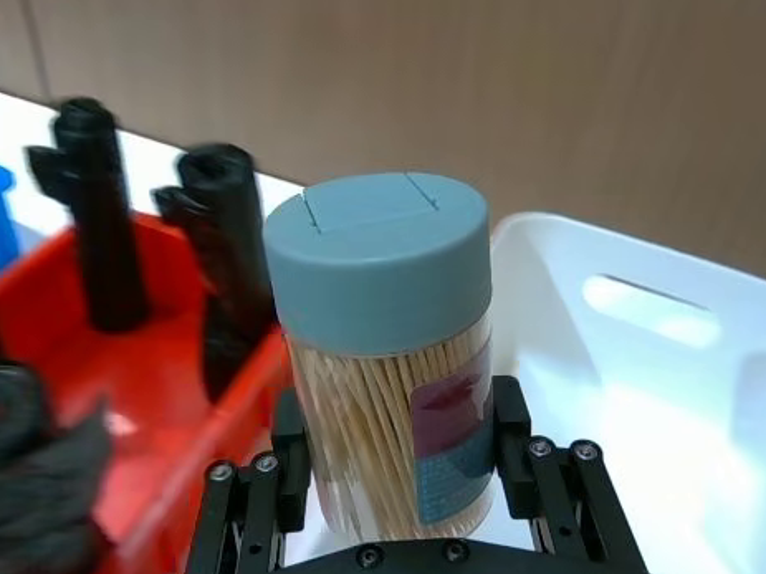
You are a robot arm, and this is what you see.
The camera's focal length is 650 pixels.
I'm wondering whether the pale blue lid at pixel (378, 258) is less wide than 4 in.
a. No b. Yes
b

